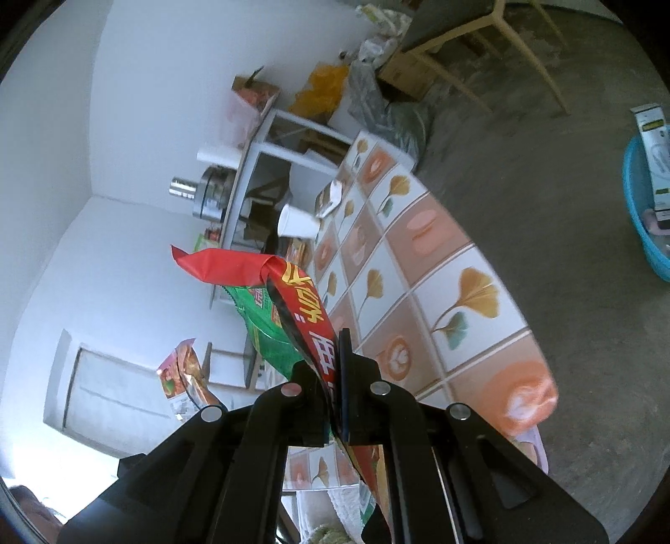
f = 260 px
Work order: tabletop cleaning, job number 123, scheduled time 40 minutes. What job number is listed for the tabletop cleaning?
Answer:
The job number for the tabletop cleaning is 123.
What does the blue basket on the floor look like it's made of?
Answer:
Plastic
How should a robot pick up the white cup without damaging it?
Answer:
Grip it gently around the sides.
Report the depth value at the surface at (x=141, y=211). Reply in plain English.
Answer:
Around 2.281 m.
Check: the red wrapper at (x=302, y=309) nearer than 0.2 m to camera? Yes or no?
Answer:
Yes
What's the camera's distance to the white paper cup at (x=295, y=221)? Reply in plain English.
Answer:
Its depth is about 0.554 m.
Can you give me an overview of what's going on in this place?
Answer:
A dark gripper is holding up a colourful red package near a table covered in a square pattern of leaves and cups. Around it are a white cup, a metal shelf or stand, several bags, and a chair on a grey floor. The view is tilted, with plain white walls on the left.
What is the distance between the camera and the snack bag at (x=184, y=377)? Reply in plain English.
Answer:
Its depth is about 0.263 m.
